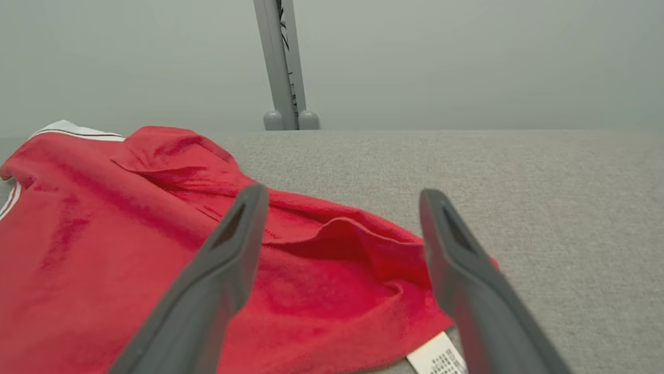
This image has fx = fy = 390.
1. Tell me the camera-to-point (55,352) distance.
Close to 22 cm.
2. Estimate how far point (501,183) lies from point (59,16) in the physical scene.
About 81 cm.
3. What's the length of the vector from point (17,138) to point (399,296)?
roughly 55 cm
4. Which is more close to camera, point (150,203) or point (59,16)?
Point (150,203), by the look of it.
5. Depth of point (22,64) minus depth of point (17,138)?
27 cm farther.
